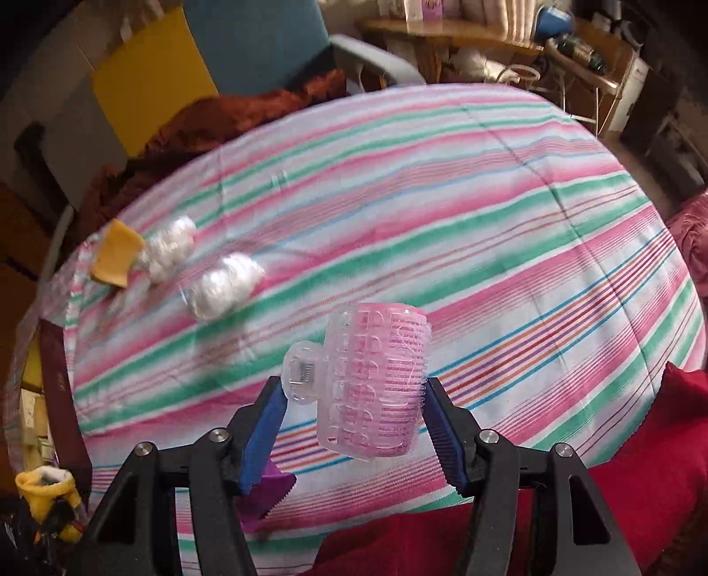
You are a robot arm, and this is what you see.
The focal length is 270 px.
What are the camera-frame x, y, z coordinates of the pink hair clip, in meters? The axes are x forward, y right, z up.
(0.110, 0.008, -0.030)
